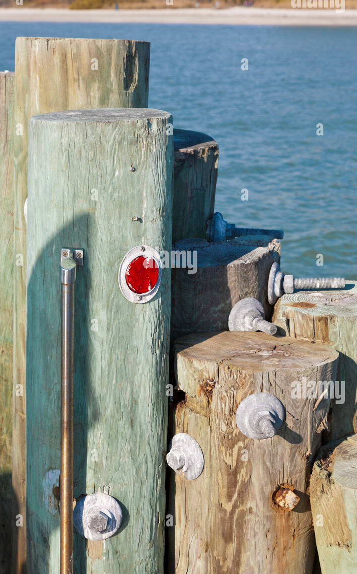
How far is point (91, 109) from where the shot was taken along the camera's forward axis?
9.49ft

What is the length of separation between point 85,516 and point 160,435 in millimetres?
412

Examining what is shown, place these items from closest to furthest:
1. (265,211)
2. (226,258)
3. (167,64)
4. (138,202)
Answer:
(138,202), (226,258), (265,211), (167,64)

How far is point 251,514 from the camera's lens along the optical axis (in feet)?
9.53

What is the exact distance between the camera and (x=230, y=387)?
2.81 meters

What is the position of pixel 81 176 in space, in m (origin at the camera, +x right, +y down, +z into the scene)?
(-0.34, -0.38, 2.59)

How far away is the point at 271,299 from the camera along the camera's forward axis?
3355 mm

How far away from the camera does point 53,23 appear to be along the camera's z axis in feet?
245

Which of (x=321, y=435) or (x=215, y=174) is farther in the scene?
(x=215, y=174)

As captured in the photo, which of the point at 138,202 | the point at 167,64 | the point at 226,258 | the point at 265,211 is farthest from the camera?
the point at 167,64

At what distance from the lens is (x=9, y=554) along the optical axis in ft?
12.7

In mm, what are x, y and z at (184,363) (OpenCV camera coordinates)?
(23, 298, 2937)

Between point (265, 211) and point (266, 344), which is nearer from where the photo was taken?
point (266, 344)

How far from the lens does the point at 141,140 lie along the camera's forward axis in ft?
8.58

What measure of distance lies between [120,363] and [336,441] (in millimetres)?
1002

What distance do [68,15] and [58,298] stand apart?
264ft

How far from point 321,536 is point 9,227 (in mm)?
2039

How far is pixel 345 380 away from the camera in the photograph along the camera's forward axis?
123 inches

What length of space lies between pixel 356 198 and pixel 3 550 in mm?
8774

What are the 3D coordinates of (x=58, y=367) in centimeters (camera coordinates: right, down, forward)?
(-44, 30, 276)

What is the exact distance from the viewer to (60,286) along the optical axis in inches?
105

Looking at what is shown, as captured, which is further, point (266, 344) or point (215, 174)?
point (215, 174)

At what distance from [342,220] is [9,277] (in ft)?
24.2
